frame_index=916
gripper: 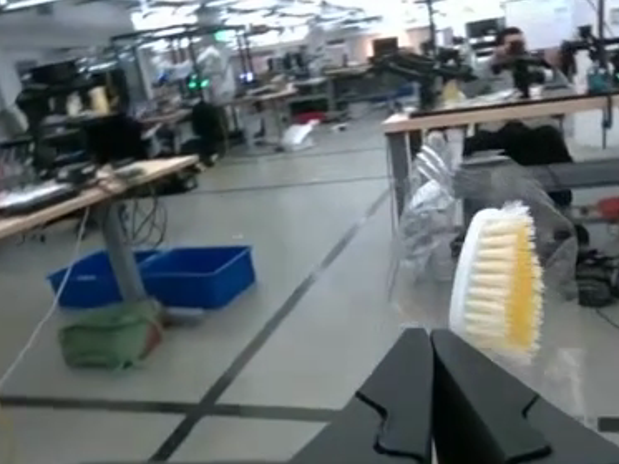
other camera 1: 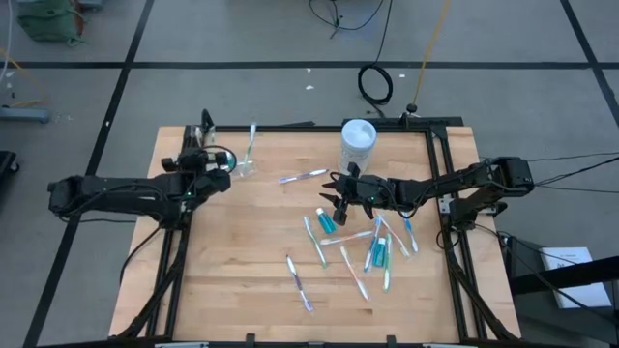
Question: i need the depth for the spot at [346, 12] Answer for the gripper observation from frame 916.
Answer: approximately 5.13 m

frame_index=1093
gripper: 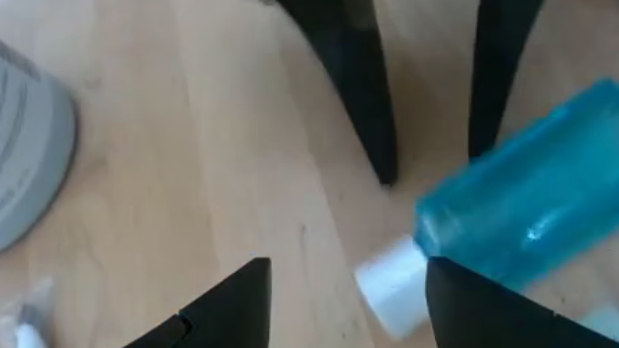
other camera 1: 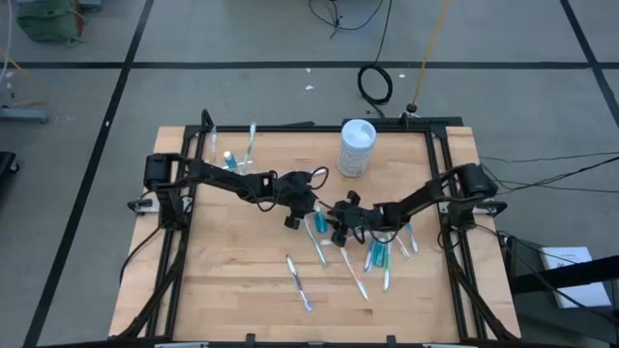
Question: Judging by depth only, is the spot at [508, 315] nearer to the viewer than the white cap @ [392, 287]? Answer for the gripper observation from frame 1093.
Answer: yes

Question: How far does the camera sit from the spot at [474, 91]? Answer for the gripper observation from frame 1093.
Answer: approximately 0.13 m

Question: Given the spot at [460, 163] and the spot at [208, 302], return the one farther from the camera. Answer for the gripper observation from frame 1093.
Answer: the spot at [460, 163]

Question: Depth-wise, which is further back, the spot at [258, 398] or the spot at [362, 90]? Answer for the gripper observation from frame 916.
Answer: the spot at [362, 90]

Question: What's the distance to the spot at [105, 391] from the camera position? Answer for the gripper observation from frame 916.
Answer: approximately 2.24 m

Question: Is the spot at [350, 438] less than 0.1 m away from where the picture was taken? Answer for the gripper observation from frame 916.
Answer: yes

